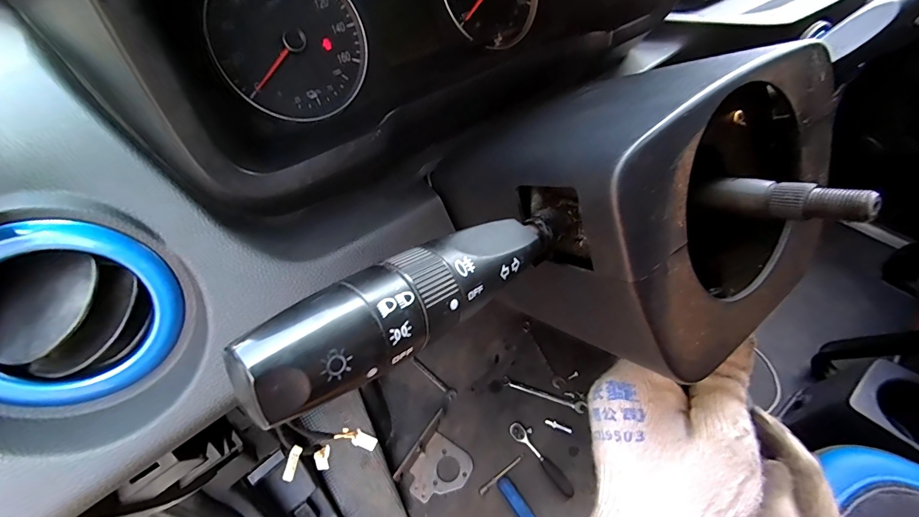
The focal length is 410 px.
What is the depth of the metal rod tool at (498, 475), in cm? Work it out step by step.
Edges: (479, 494), (522, 454)
True span parallel to the image plane: about 10.4 cm
Span in pixels = sqrt((522 - 479)^2 + (494 - 454)^2) = 59 px
Distance from the camera = focal length * true span / span in pixels = 410 * 10.4 / 59 = 72.3 cm
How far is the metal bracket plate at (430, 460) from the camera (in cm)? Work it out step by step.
Edges: (458, 445), (409, 493)
True span parallel to the image plane: about 12.0 cm
Span in pixels = sqrt((458 - 409)^2 + (493 - 445)^2) = 69 px
Distance from the camera = focal length * true span / span in pixels = 410 * 12.0 / 69 = 71.3 cm
